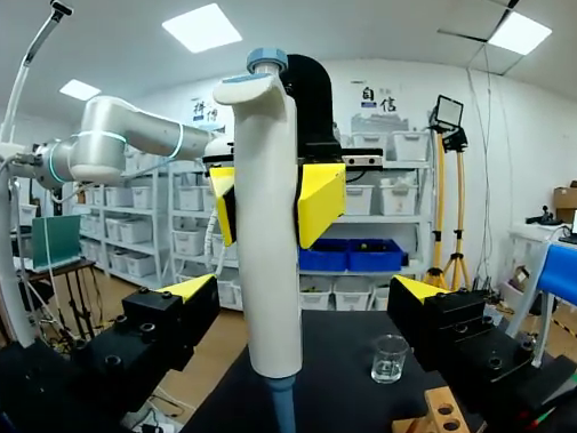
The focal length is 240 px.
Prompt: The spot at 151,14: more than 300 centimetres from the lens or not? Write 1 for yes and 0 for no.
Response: 0

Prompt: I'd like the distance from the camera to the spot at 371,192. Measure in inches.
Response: Approx. 75.7 inches.

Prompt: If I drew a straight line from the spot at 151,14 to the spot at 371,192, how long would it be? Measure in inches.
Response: Approx. 98.9 inches.

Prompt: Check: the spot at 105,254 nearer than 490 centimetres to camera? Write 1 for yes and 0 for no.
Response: 1

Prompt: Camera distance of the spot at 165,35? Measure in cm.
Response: Approx. 161.2 centimetres.

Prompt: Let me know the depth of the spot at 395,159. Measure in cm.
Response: Approx. 175.5 centimetres.

